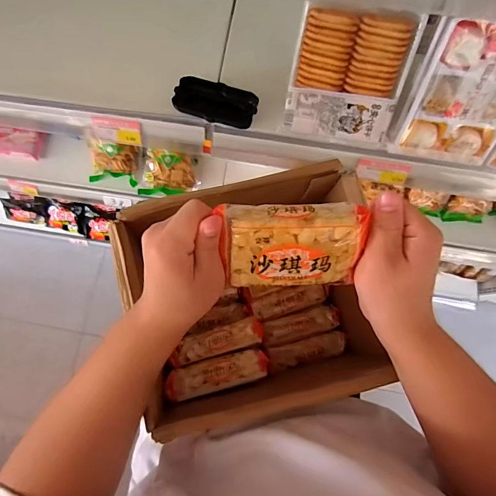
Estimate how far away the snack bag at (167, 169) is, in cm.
90.4
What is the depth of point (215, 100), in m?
0.514
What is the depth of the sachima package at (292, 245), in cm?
32.5
